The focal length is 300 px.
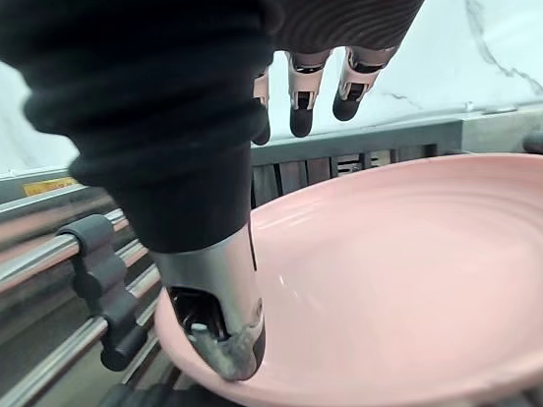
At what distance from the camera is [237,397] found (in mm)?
70

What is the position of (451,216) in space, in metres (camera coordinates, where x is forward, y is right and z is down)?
(0.172, 0.101, 0.008)

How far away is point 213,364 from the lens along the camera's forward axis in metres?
0.07

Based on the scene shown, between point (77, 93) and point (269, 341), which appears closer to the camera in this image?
point (77, 93)

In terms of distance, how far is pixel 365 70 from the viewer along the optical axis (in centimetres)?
16.4

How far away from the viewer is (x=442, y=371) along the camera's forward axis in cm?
9.0

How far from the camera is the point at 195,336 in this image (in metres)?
0.06

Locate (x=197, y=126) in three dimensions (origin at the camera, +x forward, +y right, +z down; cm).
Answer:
(4.5, -1.1, -1.2)

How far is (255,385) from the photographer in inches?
2.95

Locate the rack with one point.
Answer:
[11,276]

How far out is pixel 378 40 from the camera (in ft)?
0.26

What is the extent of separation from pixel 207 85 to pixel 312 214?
0.586ft

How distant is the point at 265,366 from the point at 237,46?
10.1 centimetres

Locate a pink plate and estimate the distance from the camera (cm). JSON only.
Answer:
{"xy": [424, 262], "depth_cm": 15.2}

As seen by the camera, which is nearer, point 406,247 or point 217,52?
point 217,52

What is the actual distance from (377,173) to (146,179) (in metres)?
0.19

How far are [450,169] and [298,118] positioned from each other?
4.22 inches

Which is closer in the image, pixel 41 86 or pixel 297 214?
pixel 41 86

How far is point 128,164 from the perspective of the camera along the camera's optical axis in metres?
0.04
